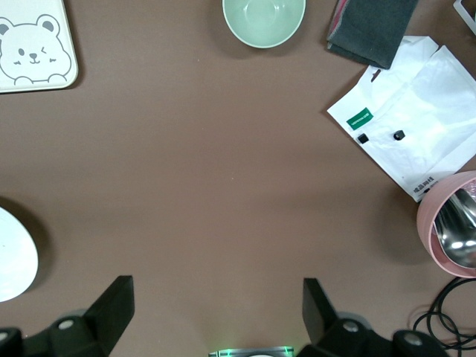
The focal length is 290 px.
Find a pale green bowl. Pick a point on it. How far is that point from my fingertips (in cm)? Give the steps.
Where the fingertips would meet: at (221, 284), depth ≈ 16.4 cm
Pale green bowl: at (263, 24), depth ≈ 45.8 cm
Ahead = object depth − fingertip depth = 45.8 − 16.4 = 29.4 cm
Right of the fingertips ≈ 4.9 cm
Down from the fingertips ≈ -30.9 cm
Straight-line distance = √(ahead² + right² + down²) = √(29.4² + 4.9² + (-30.9)²) = 42.9 cm
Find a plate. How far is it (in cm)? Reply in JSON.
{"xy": [18, 254], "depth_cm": 55.9}
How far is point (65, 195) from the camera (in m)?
0.538
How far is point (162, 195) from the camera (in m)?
0.545
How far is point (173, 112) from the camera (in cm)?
50.1
